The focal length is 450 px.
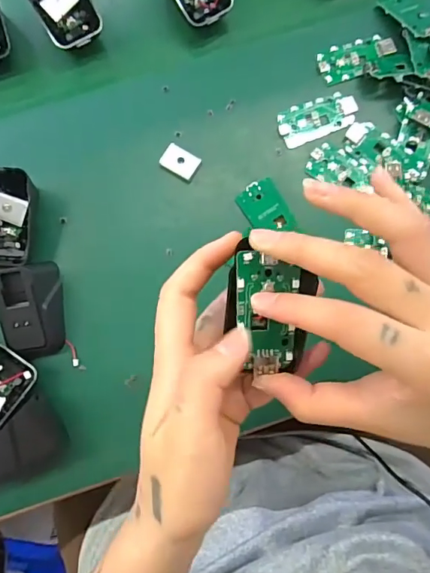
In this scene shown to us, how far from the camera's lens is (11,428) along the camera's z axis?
294 mm

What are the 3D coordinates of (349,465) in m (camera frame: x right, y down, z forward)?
(0.126, 0.168, 0.419)

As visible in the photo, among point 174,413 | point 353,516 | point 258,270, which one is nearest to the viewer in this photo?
point 174,413

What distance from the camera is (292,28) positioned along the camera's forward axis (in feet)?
1.264

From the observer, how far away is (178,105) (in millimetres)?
366

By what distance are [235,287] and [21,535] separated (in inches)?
34.45

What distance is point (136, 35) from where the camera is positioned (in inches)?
14.95

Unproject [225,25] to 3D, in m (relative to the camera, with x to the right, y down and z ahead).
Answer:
(0.009, -0.227, 0.389)

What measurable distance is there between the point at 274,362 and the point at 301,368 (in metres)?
0.018

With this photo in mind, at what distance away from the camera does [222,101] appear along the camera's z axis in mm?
368

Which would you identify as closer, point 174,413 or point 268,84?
point 174,413

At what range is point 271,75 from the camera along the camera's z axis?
0.373 m

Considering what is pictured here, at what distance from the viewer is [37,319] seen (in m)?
0.317

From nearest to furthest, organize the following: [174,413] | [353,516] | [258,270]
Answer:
[174,413] → [258,270] → [353,516]

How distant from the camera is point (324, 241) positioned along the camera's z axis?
0.195 m

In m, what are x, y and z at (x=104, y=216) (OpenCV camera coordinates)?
(-0.088, -0.055, 0.355)

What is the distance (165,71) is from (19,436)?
30.2 cm

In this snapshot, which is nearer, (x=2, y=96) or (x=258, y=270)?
(x=258, y=270)

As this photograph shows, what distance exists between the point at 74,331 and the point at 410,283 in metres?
0.249

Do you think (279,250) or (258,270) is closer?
(279,250)

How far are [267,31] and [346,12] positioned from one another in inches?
2.81

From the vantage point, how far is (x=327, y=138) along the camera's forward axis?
36.2 centimetres

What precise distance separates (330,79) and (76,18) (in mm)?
217
